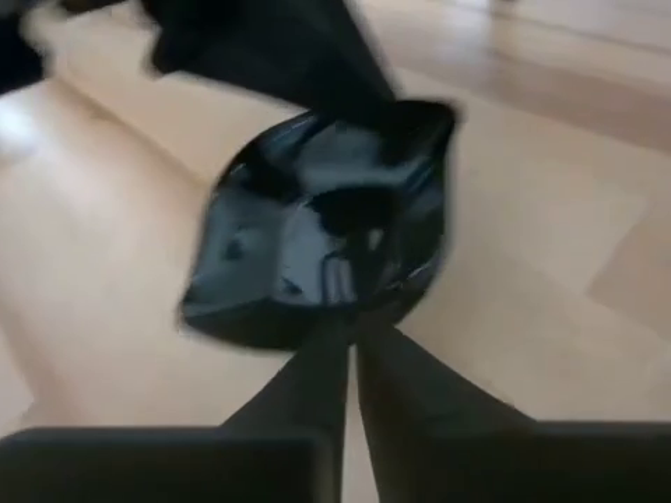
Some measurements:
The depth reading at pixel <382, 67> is 153 mm.
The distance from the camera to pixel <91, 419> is 202 mm.
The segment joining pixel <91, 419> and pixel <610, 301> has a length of 221 mm.
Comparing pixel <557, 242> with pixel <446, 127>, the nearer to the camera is pixel <446, 127>.
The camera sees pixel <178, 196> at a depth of 252 mm.
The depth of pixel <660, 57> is 203 mm.
